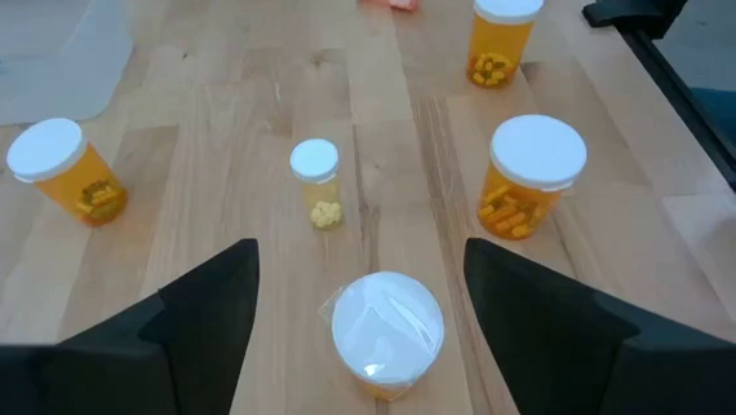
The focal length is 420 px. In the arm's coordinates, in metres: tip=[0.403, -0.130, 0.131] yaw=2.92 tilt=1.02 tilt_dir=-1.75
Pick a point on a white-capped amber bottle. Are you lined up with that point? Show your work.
White-capped amber bottle: pixel (388, 335)
Going straight down, the gripper lands at: (366, 344)
Error right in the picture: about 0.009 m
Error up in the picture: about 0.003 m
Picture right, in the arm's axes = (cos(yaw), sin(yaw)) = (cos(2.92), sin(2.92)) = (-0.976, 0.220)
Picture up, in the arm's axes = (-sin(yaw), cos(yaw)) = (-0.220, -0.976)
Move = error right * picture right + error up * picture up = 0.009 * (-0.976, 0.220) + 0.003 * (-0.220, -0.976) = (-0.009, -0.001) m
Target = tip + move = (0.403, -0.130) + (-0.009, -0.001) = (0.394, -0.131) m
Length of the move = sqrt((-0.009)^2 + (-0.001)^2) = 0.009 m
Lined up (within 0.02 m)? 0.009 < 0.02, so yes
